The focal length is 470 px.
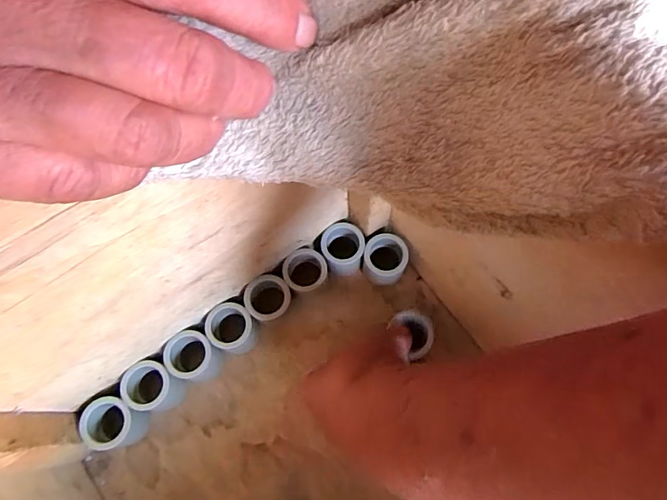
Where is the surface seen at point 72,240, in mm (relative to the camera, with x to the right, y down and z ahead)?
(-95, -3, 174)

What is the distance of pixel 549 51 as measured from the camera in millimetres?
128

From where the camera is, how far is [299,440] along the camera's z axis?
0.329 meters

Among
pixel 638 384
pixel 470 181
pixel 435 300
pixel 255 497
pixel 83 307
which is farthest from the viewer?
pixel 435 300

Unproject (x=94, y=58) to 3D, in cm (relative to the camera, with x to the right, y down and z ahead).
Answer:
(-5.3, -4.3, 10.7)

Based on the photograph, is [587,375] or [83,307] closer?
[587,375]

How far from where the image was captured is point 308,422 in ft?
1.091

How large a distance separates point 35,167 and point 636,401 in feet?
0.457

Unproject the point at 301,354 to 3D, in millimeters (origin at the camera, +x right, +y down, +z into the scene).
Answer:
(-24, 78, 351)

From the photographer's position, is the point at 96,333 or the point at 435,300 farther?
the point at 435,300

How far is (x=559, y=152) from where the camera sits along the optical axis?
13.4cm

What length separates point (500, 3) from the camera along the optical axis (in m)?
0.129

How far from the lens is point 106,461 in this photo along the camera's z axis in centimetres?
33.3

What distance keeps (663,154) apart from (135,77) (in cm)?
12.9

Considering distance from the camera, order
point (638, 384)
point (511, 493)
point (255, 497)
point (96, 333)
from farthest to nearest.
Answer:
point (255, 497) → point (96, 333) → point (511, 493) → point (638, 384)

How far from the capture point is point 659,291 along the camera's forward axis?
0.157 metres

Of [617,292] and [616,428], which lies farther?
[617,292]

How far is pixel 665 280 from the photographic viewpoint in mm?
151

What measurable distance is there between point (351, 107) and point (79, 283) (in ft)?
0.436

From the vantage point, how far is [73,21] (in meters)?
0.104

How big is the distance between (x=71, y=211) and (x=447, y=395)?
0.448 ft

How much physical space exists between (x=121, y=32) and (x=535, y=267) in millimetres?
189

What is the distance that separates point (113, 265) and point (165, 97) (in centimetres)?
11.2
